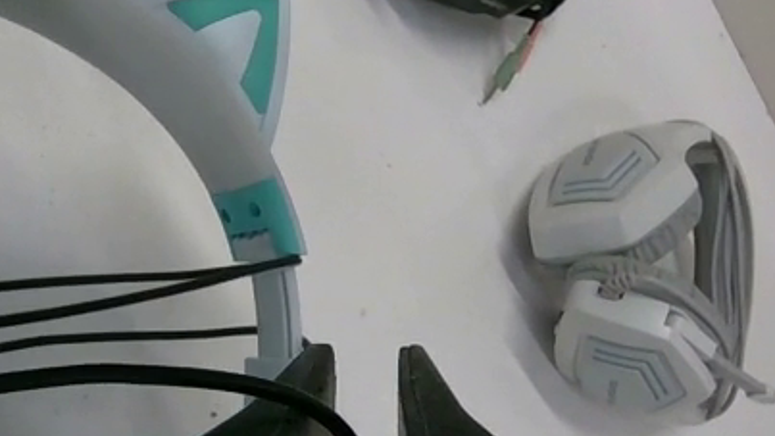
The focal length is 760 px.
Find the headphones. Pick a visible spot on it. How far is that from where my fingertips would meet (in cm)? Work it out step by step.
Where the fingertips would meet: at (364, 358), depth ~ 14.9 cm
Headphones: at (649, 335), depth ~ 37.9 cm
Forward = object depth - fingertip depth = 37.9 - 14.9 = 23.0 cm
Right of the fingertips ~ 13.4 cm
Down from the fingertips ~ 1.8 cm
Distance = sqrt(forward**2 + right**2 + down**2) = sqrt(23.0**2 + 13.4**2 + 1.8**2) = 26.7 cm
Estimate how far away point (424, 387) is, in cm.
11.5
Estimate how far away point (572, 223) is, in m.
0.410
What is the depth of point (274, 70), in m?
0.212
